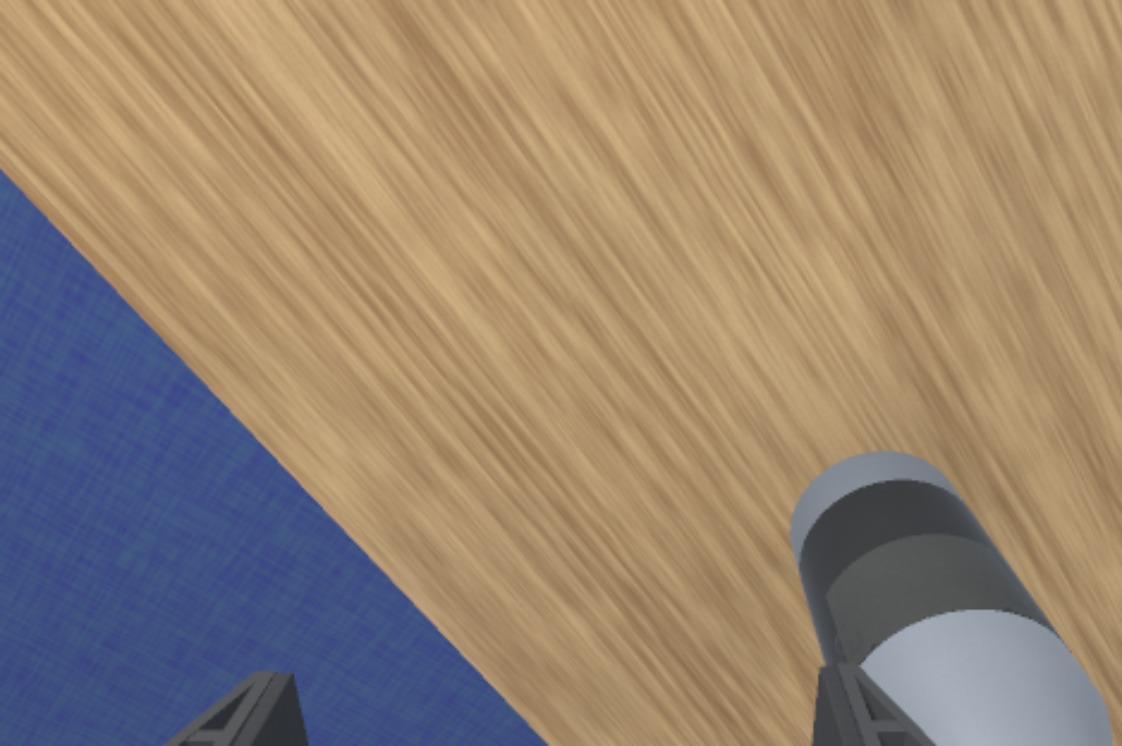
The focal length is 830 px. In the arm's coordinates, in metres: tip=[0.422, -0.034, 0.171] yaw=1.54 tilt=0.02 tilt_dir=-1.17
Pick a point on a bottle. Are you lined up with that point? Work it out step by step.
Bottle: pixel (979, 675)
Spot straight below the gripper: (603, 410)
Error right in the picture ≈ 0.061 m
Error up in the picture ≈ -0.012 m
Picture right, in the arm's axes = (cos(yaw), sin(yaw)) = (cos(1.54), sin(1.54)) = (0.031, 1.000)
Picture up, in the arm's axes = (-sin(yaw), cos(yaw)) = (-1.000, 0.031)
Move = error right * picture right + error up * picture up = 0.061 * (0.031, 1.000) + (-0.012) * (-1.000, 0.031) = (0.014, 0.061) m
New position = tip + move = (0.422, -0.034) + (0.014, 0.061) = (0.436, 0.027) m
Length of the move = sqrt(0.014^2 + 0.061^2) = 0.063 m
Lined up (within 0.02 m)? 0.063 >= 0.02, so no
